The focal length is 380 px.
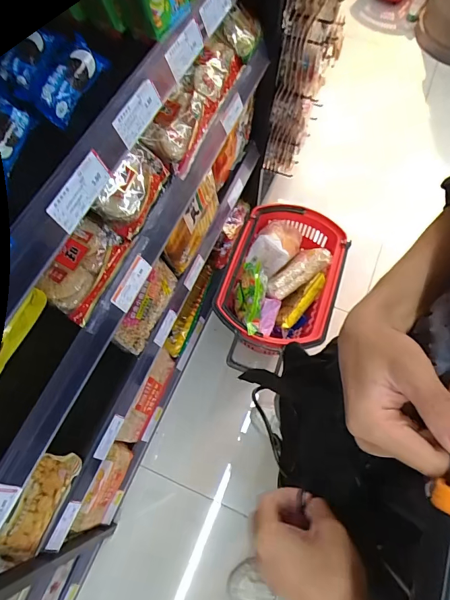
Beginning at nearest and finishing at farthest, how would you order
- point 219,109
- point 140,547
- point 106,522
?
point 219,109 → point 106,522 → point 140,547

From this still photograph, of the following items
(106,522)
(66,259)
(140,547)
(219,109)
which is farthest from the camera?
(140,547)

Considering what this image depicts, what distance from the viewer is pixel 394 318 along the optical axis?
305mm

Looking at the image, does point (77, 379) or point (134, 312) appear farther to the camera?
point (134, 312)

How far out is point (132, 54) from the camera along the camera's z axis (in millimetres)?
523

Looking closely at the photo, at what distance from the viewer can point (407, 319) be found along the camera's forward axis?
0.308 m

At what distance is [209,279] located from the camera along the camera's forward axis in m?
1.313

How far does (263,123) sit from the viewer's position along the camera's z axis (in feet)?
3.555

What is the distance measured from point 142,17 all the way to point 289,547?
0.593 meters

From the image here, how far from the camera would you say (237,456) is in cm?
133.6

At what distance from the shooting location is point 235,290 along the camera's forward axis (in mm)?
1162

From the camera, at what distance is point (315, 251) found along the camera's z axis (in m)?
1.167

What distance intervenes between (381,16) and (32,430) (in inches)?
105.24

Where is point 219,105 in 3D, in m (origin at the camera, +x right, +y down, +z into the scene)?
(-0.012, -0.393, 0.773)

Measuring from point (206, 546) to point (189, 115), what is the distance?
119.4cm

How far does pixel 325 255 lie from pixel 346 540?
0.923m

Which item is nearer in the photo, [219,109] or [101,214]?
[101,214]

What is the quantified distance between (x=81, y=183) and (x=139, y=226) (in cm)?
23.5

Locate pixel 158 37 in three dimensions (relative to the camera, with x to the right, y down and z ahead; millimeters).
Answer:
(-84, -334, 487)

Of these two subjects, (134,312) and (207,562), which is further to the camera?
(207,562)

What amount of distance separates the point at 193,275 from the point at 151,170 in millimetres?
353

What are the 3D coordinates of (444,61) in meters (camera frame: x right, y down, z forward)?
(1.123, -1.219, 1.954)

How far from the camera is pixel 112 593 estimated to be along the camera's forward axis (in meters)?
1.233
